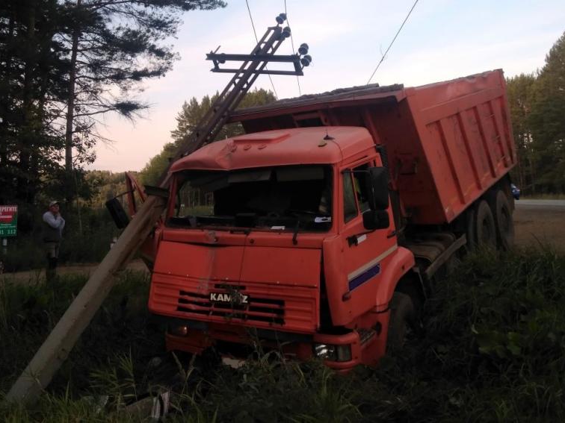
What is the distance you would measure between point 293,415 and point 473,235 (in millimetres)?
5702

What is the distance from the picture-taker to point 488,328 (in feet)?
14.6

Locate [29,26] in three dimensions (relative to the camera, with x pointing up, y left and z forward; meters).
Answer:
(5.72, 7.81, 16.61)

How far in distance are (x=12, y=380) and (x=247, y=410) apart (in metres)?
2.64

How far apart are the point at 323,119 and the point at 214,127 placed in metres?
4.27

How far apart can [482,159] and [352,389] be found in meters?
5.87

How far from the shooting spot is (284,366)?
398cm

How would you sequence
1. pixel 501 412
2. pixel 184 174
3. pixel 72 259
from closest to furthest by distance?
1. pixel 501 412
2. pixel 184 174
3. pixel 72 259

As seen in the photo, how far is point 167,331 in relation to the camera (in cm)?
472

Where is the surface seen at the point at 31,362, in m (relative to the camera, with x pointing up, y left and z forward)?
(-1.25, 2.07, 4.44)

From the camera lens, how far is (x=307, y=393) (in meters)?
3.66

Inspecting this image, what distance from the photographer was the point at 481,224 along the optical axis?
8.64 m

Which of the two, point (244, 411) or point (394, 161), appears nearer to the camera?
point (244, 411)

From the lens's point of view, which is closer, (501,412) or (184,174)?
(501,412)

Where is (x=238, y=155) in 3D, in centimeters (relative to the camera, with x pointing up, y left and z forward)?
(51, 40, 490)

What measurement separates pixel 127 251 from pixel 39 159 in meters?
13.1

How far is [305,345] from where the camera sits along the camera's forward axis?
4.22 m

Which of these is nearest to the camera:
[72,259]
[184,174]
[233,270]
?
[233,270]

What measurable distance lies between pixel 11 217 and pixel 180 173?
9.18 meters

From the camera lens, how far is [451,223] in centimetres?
780

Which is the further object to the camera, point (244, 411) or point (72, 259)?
point (72, 259)

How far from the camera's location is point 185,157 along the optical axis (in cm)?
527

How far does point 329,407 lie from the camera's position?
354 cm
